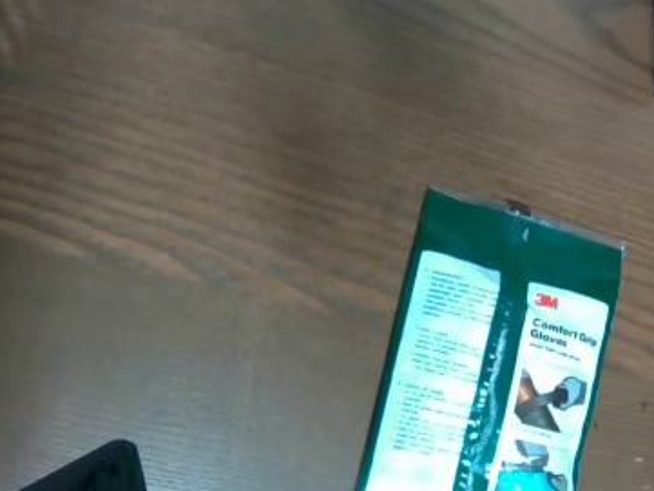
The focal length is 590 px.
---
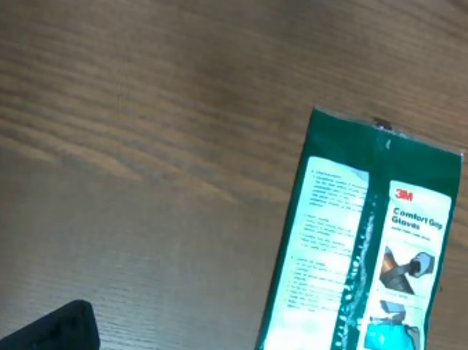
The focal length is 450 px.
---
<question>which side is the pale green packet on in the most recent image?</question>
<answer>right</answer>
